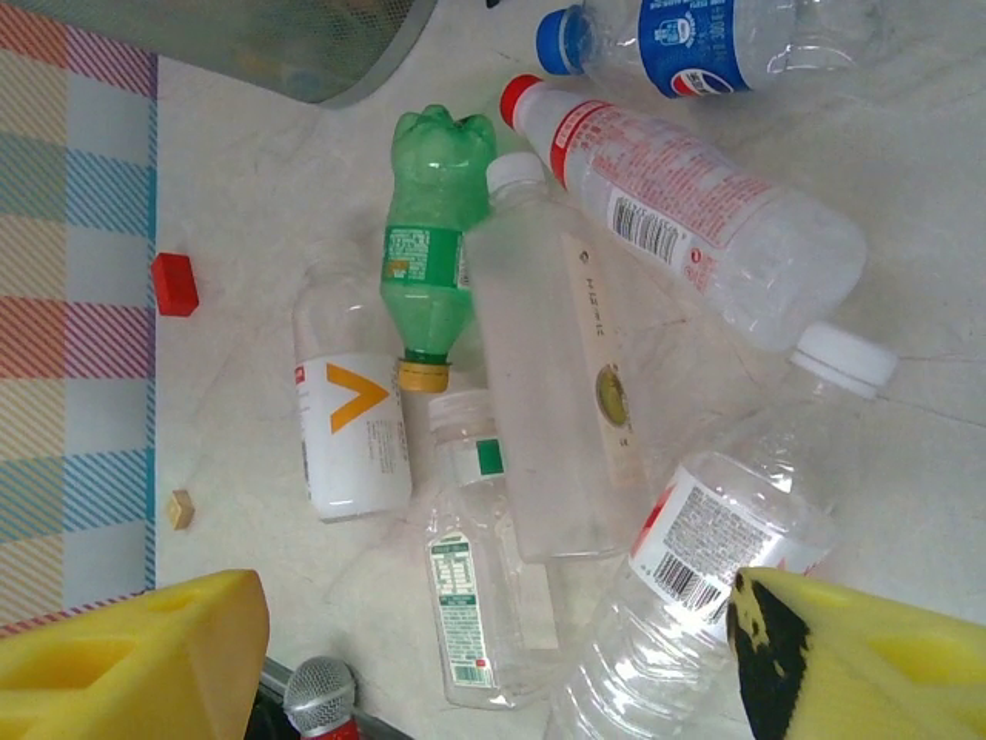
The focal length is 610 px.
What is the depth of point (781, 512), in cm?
21.2
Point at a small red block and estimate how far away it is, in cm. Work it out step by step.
Location: (176, 292)
Edge pixels: (169, 253), (180, 315)
Size in the image = sqrt((180 - 169)^2 + (315 - 253)^2) = 63 px
True size: about 6.5 cm
Distance from the camera = focal length * true size / size in the image = 610 * 6.5 / 63 = 62.9 cm
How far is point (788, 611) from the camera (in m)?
0.075
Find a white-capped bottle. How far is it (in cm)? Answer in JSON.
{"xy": [355, 446], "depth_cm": 36.7}
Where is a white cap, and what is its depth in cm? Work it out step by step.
Location: (843, 358)
Edge pixels: (834, 382), (856, 334)
Size in the image = sqrt((856 - 834)^2 + (382 - 334)^2) = 53 px
True size: about 1.8 cm
Distance from the camera = focal length * true size / size in the image = 610 * 1.8 / 53 = 20.7 cm
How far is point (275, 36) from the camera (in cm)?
37.2
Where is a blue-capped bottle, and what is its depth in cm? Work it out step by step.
Location: (680, 47)
Edge pixels: (538, 50), (878, 50)
Size in the image = 878 - 538 = 340 px
True size: about 14.9 cm
Distance from the camera = focal length * true size / size in the image = 610 * 14.9 / 340 = 26.7 cm
